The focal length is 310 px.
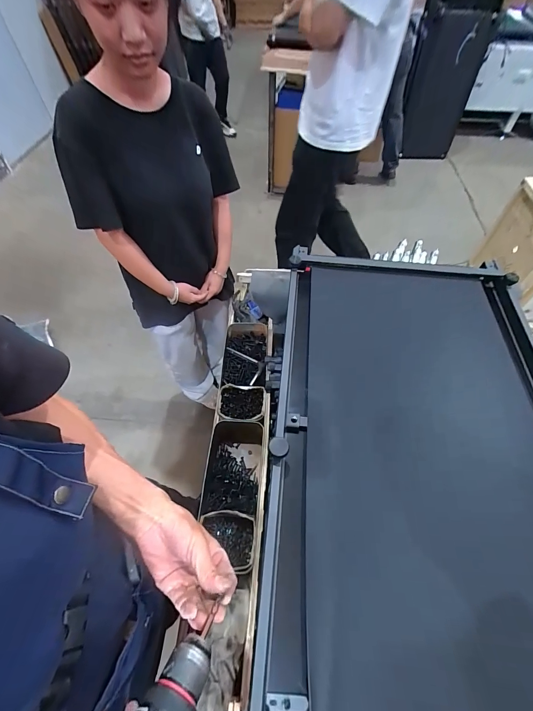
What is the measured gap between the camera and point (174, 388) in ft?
4.992

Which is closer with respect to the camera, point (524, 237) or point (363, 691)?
point (363, 691)

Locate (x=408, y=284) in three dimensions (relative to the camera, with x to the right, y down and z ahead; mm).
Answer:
(338, -169, 739)

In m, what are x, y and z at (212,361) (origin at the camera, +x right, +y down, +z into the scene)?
(-0.244, 0.025, 1.405)

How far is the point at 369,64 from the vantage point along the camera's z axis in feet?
3.375

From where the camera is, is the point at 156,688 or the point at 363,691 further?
the point at 363,691

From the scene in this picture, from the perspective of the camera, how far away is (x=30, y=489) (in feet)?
0.780

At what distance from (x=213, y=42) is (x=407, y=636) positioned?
9.016 ft

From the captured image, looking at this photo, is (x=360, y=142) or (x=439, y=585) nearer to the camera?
(x=439, y=585)

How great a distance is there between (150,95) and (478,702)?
104.3 centimetres

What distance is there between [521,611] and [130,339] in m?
1.735

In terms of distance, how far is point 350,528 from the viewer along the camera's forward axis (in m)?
0.525

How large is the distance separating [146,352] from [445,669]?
1.584 m

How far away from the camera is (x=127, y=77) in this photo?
56.2 centimetres

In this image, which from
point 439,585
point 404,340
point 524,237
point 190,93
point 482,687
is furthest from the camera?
point 524,237

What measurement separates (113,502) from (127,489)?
0.067 feet

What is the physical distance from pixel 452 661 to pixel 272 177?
259.5cm

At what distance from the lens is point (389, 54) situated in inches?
40.38

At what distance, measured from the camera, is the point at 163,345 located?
112.0 centimetres

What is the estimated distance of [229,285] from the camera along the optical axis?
1.038 metres

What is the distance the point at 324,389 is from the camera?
1.012m

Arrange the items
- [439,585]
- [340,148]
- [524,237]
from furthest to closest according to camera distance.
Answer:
[524,237] > [340,148] > [439,585]

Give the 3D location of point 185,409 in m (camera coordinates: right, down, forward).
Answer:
(-0.381, 0.257, 1.465)
